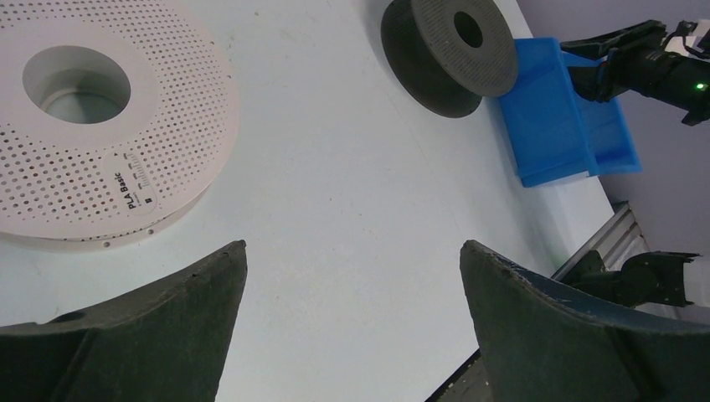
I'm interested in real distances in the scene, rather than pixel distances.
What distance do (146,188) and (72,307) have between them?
10.5 centimetres

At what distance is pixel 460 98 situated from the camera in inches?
19.86

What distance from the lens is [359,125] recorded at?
0.427 metres

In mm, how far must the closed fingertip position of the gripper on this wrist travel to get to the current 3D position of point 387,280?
254

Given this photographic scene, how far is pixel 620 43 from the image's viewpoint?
499 millimetres

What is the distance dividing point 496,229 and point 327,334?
0.960 ft

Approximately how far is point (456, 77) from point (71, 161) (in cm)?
39.0

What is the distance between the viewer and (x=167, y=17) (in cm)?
26.8

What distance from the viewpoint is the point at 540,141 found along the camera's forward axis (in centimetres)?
53.6

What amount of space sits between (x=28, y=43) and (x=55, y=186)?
0.092m

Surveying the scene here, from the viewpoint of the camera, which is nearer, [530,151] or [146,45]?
[146,45]

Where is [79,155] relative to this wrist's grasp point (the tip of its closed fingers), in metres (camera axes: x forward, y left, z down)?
(0.069, 0.168, -0.047)

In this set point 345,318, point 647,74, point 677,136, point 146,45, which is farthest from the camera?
point 677,136

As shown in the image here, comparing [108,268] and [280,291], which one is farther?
[280,291]

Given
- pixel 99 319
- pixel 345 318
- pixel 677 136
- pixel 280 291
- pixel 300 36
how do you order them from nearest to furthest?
1. pixel 99 319
2. pixel 280 291
3. pixel 345 318
4. pixel 300 36
5. pixel 677 136

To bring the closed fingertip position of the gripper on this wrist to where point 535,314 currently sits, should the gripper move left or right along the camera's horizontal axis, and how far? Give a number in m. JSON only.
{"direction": "right", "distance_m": 0.044}

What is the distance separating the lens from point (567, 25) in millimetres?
724

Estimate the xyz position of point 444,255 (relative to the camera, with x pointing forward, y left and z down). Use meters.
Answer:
(0.446, -0.107, 0.066)

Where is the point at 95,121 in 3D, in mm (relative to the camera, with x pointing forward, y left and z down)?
(284, 209, -64)

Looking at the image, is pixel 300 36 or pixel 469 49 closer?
pixel 300 36

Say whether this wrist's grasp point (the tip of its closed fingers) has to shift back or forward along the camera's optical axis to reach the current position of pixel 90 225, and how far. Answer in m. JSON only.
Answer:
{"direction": "forward", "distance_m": 0.062}

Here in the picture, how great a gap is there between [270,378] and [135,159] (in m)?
0.205

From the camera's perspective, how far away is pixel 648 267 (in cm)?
46.5

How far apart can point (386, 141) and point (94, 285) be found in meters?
0.321

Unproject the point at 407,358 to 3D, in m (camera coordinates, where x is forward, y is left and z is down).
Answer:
(0.381, -0.053, 0.166)

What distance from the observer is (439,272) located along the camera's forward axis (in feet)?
1.424

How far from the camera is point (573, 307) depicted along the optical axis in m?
0.077
